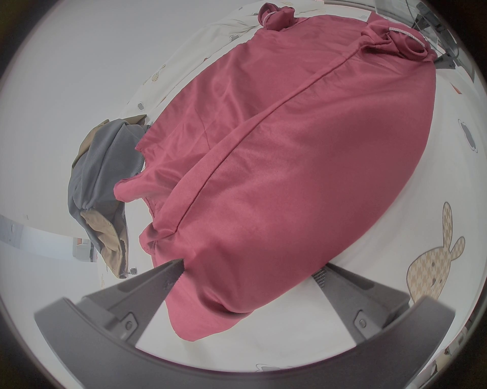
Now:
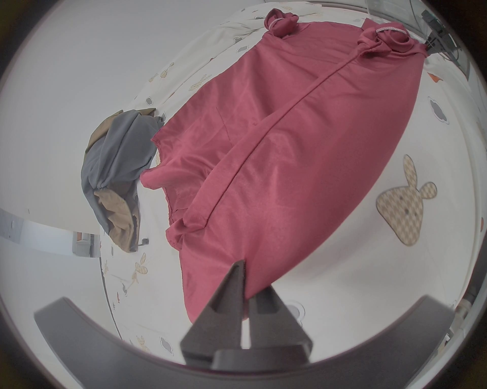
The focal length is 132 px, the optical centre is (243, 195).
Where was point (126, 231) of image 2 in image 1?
[116, 253]
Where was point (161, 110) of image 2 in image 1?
[152, 117]
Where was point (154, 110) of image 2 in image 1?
[145, 117]
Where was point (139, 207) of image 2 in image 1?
[126, 229]
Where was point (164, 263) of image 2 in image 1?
hidden
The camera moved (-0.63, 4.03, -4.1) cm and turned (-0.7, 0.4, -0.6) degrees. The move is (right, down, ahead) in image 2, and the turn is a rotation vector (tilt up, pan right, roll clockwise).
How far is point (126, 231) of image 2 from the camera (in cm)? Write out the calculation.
Match in image 1: (116, 253)
Lens distortion: too large to triangulate
Estimated depth ≈ 25.5 cm
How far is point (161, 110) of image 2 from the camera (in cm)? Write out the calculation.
Match in image 1: (152, 117)
Lens distortion: too large to triangulate
Estimated depth ≈ 38.0 cm
